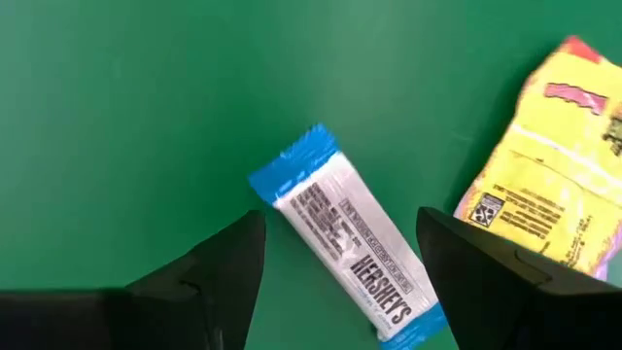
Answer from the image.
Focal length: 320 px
| the yellow Sour Patch packet at [554, 185] target offset from the jaw tips | 3.5 inches to the right, 0.3 inches up and 0.8 inches forward |
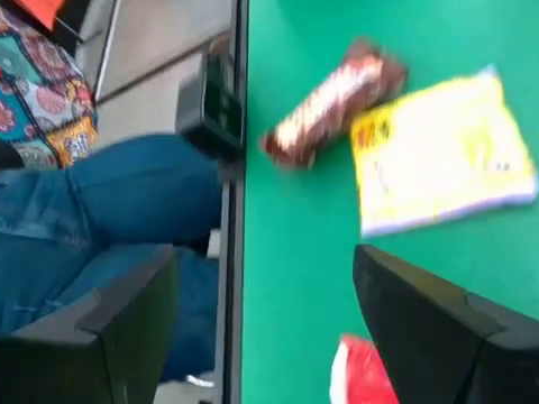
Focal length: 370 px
| the red packet at [364, 370] target offset from the jaw tips | 2.0 inches to the right, 3.2 inches down and 1.5 inches forward |
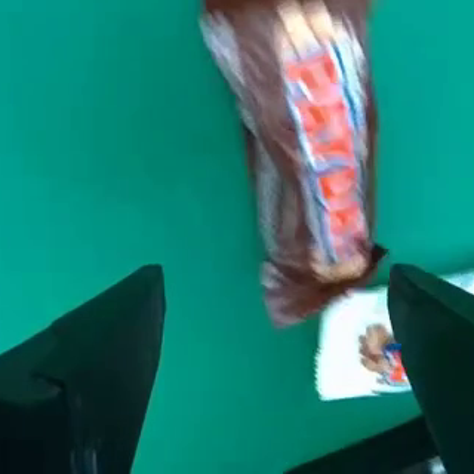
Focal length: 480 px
| the brown bar at [308, 128] target offset from the jaw tips | 0.3 inches to the right, 1.2 inches up and 1.0 inches forward |
